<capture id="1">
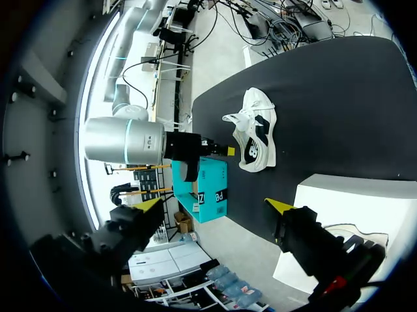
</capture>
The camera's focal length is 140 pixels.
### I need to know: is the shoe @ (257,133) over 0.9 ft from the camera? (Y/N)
Y

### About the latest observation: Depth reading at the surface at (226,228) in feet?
The camera is 6.5 ft from the surface at (226,228).

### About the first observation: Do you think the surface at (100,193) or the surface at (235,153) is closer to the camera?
That would be the surface at (235,153).

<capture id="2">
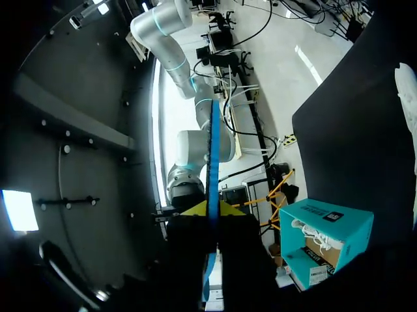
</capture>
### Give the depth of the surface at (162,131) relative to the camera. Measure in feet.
10.8 ft, roughly.

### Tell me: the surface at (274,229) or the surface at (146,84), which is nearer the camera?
The surface at (274,229) is in front.

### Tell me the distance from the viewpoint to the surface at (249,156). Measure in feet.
Its depth is about 10.0 ft.

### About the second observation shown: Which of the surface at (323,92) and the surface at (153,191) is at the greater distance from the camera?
I'd go with the surface at (153,191).

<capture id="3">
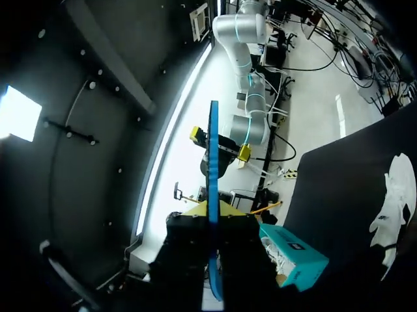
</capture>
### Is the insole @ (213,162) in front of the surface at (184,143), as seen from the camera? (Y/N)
Y

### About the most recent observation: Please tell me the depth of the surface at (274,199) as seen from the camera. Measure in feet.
7.1 ft, roughly.

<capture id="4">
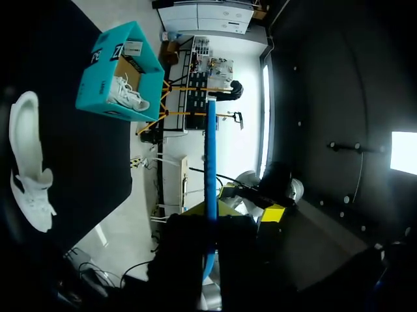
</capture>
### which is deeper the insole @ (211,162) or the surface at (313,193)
The farther one is the surface at (313,193).

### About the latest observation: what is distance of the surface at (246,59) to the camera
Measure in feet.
About 10.1 ft.

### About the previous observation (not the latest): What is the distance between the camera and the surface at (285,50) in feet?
It's about 9.7 ft away.

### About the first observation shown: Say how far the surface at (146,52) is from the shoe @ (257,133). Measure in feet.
Somewhere around 13.3 ft.

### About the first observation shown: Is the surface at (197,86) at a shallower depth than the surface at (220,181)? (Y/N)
N

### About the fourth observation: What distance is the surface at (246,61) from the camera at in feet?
Depth: 10.1 ft.

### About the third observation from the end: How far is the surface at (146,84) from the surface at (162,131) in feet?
5.3 ft

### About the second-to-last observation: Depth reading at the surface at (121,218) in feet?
8.6 ft.

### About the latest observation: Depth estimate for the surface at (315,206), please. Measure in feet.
Looks like 5.6 ft.

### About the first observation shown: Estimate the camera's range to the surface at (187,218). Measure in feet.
That's 10.5 ft.

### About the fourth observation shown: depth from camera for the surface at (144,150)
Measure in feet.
The surface at (144,150) sits about 7.9 ft away.

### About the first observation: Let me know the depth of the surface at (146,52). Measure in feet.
The surface at (146,52) sits about 8.9 ft away.

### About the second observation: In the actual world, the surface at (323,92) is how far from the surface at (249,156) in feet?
Roughly 9.2 ft.

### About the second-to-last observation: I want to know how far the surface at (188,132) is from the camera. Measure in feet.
10.9 ft or so.

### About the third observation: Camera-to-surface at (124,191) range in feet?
It's 9.2 ft away.

